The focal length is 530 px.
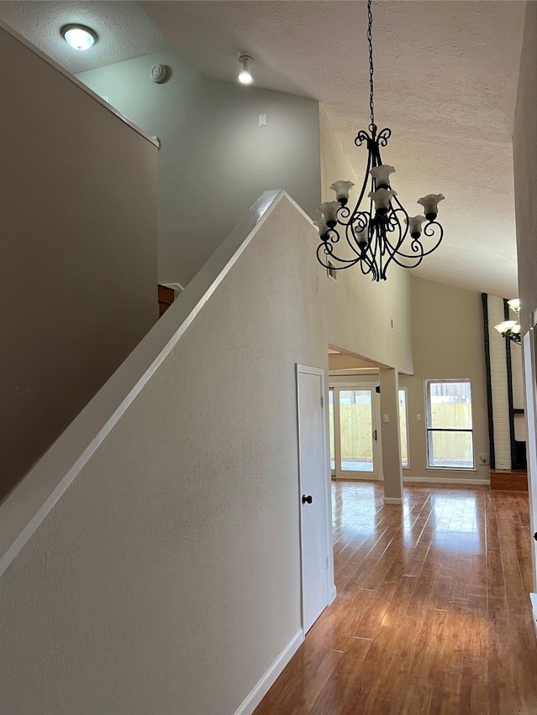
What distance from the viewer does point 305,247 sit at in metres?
4.11

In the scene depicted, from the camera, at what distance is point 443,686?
304 cm

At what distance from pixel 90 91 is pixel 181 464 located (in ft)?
6.45

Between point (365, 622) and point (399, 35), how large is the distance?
3.97 meters

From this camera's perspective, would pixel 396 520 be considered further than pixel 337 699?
Yes

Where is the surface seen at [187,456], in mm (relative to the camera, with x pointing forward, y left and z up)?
(2256, 344, -421)

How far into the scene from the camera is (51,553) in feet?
4.83

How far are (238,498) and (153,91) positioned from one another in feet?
16.3

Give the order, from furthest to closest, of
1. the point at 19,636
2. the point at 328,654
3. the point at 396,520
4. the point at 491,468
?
1. the point at 491,468
2. the point at 396,520
3. the point at 328,654
4. the point at 19,636

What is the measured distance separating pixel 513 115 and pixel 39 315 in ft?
10.7

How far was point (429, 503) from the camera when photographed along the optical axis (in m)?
8.39

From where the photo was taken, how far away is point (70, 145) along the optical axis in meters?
2.60

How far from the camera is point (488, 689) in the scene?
9.86ft

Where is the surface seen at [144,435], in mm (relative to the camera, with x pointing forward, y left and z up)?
(1938, 452, -288)

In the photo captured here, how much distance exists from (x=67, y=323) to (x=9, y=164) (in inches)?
28.6

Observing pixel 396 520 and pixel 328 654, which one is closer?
pixel 328 654

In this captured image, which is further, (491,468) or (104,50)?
(491,468)

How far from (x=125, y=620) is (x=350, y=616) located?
2776 mm

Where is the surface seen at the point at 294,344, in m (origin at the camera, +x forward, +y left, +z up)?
(3.72, -0.18, 0.09)

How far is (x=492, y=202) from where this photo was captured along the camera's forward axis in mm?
5035

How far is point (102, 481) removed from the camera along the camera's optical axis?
1.69 metres

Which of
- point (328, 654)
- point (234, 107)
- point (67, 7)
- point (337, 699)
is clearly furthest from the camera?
point (234, 107)

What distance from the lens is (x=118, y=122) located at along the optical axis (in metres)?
2.98
